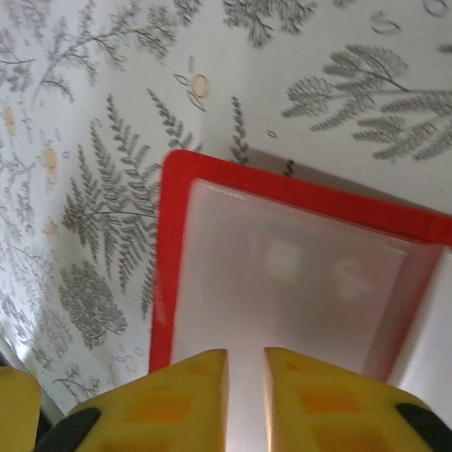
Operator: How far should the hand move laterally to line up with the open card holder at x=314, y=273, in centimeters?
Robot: That's 1.8cm to the right.
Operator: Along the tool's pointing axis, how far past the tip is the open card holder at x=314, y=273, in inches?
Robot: 0.4in.
